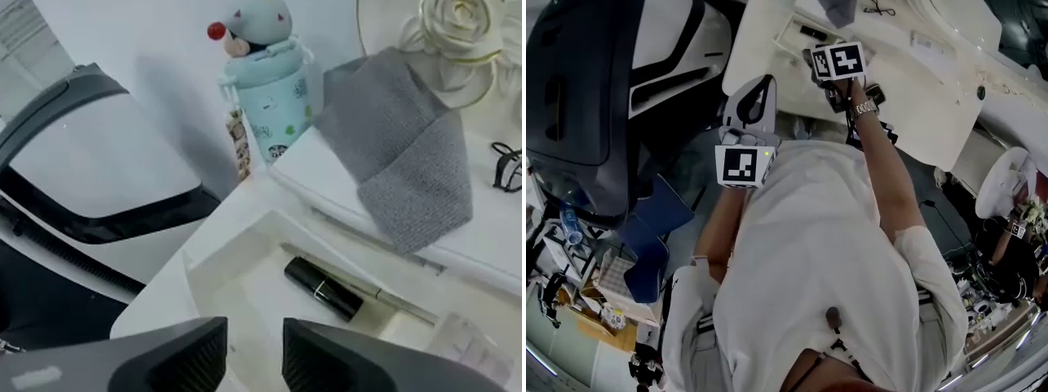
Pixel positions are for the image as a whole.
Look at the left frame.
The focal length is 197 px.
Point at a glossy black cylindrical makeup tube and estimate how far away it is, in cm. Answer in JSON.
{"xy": [322, 288], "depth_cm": 16.1}
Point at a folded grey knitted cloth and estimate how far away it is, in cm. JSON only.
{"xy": [400, 157], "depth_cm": 10.7}
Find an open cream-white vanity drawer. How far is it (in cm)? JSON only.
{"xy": [230, 247], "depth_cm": 18.3}
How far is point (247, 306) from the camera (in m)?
0.191
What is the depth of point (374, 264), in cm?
18.0
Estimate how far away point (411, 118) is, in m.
0.102
